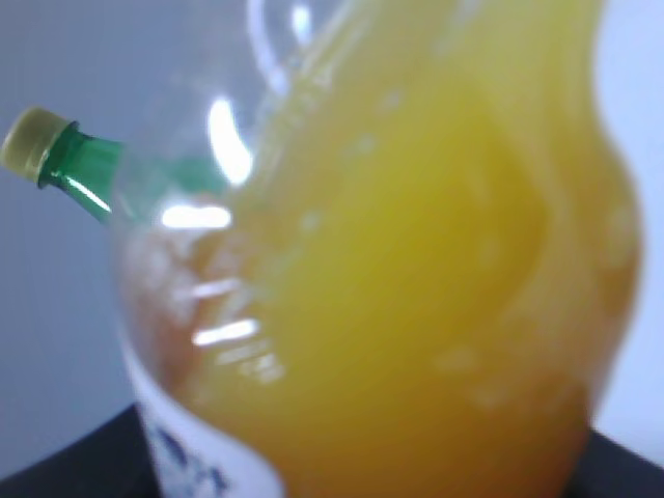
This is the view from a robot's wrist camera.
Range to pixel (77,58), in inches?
About 12.3 in.
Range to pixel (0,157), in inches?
About 8.1 in.
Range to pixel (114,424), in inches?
About 3.1 in.
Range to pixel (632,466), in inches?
About 2.7 in.
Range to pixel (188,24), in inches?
About 12.6 in.
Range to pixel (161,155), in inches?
About 12.7 in.
